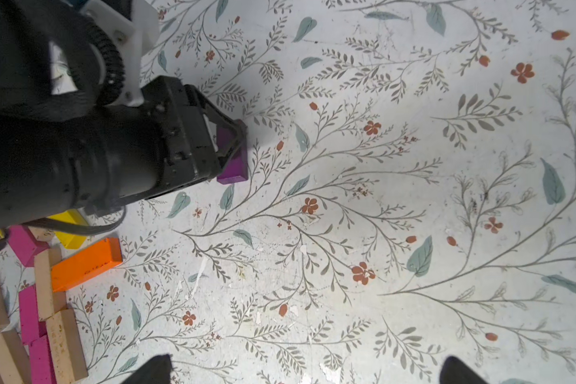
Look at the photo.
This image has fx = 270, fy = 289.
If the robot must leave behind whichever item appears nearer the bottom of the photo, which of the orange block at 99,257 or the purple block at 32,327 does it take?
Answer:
the orange block
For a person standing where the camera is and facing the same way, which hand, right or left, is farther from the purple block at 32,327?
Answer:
right
